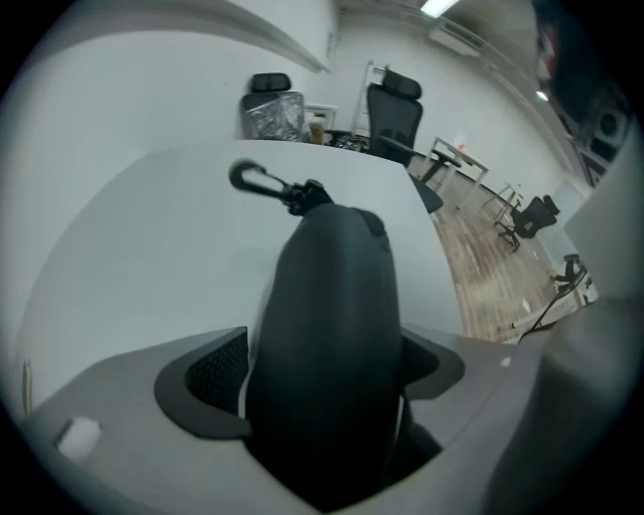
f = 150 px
How far is pixel (x=223, y=322) from me, looking through this camera?
Answer:
Roughly 109 millimeters.
How far does pixel (x=306, y=130) lie from the point of view of this shot?
Answer:
Roughly 1019 millimeters.
Measure the straight-line distance from pixel (x=223, y=322) to pixel (x=384, y=135).
Answer:
Roughly 1132 millimeters.
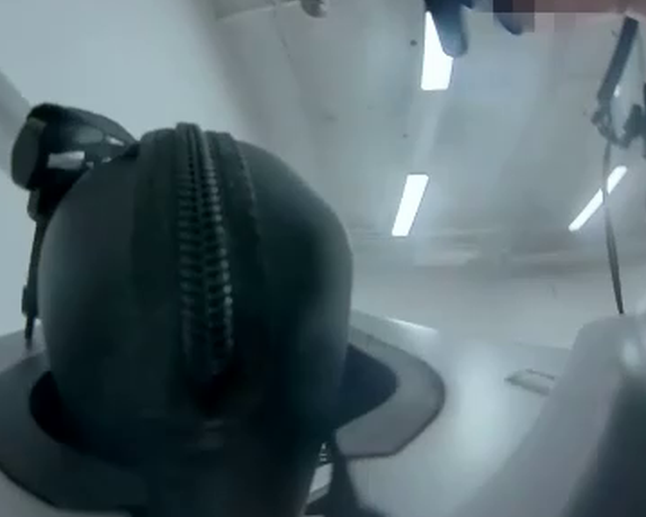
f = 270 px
How far is pixel (x=414, y=136) from me, looking through this camera?
Answer:
Roughly 2568 millimeters.
How far does pixel (x=436, y=208) lie from the point of view of this shot?
Answer:
Roughly 3657 millimeters.
Measure the straight-line distance from pixel (x=436, y=208) to pixel (x=454, y=229).
Answer:
Roughly 567 millimeters.
